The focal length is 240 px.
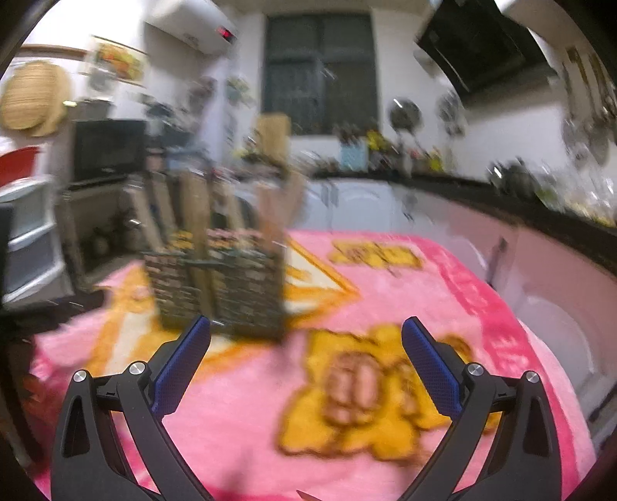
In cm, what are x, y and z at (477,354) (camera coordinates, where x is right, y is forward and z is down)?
(20.4, 20.7, 12.0)

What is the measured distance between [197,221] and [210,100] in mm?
2015

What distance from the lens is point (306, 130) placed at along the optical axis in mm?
2003

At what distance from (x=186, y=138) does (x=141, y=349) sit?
1.69m

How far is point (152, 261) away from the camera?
237 millimetres

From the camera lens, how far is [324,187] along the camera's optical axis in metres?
1.53

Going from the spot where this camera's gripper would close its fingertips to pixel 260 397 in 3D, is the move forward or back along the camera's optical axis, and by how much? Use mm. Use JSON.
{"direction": "forward", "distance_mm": 53}

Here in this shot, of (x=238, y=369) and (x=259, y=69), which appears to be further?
(x=259, y=69)

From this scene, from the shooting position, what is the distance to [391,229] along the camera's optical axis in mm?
1499

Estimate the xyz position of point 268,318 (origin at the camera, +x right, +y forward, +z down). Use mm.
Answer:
(-42, 251, 71)

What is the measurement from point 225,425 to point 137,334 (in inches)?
7.47

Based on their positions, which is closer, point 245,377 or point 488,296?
point 245,377

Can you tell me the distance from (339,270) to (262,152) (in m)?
1.78

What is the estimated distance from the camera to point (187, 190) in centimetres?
25.0

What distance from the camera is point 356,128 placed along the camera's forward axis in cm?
188.3

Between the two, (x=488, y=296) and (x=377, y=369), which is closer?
(x=377, y=369)

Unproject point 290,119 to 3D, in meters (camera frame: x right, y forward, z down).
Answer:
(-0.154, 2.020, -1.295)

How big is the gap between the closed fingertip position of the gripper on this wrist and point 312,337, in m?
0.15

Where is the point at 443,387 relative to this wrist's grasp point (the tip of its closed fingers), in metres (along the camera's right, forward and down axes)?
(0.048, -0.065, 0.011)

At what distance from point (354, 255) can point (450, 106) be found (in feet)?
5.76

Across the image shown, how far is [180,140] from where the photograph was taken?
1363mm

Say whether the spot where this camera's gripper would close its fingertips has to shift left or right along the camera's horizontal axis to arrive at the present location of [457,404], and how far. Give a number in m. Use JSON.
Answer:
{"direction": "right", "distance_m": 0.048}

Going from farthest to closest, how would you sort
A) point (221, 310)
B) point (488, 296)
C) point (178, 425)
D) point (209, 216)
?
point (488, 296), point (209, 216), point (221, 310), point (178, 425)

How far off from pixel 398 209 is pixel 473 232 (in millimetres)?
852

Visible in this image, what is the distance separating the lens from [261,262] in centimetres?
22.9

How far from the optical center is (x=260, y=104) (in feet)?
6.27

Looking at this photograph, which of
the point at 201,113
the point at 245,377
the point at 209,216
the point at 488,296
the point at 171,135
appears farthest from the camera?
the point at 201,113
